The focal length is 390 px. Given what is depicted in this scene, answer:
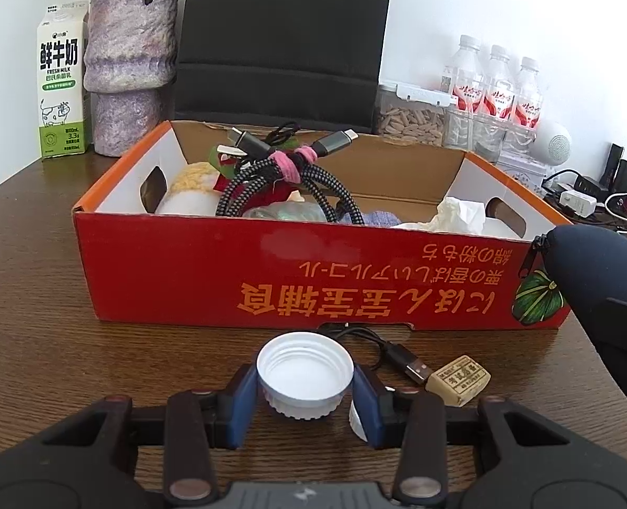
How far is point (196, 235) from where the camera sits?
0.594 ft

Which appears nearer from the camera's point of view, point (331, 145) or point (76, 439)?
point (76, 439)

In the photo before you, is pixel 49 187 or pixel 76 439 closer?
pixel 76 439

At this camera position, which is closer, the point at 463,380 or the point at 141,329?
the point at 463,380

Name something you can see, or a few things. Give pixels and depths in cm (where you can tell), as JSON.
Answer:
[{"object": "white bottle cap", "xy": [305, 375], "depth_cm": 14.6}, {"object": "small wrapped sweet", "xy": [458, 379], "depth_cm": 18.6}, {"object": "milk carton", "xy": [60, 89], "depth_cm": 43.5}, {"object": "black USB cable", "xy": [394, 352]}, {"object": "red cardboard box", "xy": [258, 273], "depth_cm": 19.7}]

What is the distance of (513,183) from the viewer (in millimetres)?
330

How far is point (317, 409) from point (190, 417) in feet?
0.217

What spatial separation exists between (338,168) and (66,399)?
1.101ft

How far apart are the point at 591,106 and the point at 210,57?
2.279 ft

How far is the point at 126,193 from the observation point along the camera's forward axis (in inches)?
9.03

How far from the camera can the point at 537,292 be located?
230mm

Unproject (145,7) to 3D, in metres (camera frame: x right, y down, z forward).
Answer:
(-0.206, -0.312, 0.388)

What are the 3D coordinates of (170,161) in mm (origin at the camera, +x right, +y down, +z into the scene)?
(-131, -87, 338)

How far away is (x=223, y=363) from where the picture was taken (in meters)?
0.195

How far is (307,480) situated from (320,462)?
0.010 metres

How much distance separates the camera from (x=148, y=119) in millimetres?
481

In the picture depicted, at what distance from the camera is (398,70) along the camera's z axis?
1.842ft

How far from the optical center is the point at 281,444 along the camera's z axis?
6.17 inches
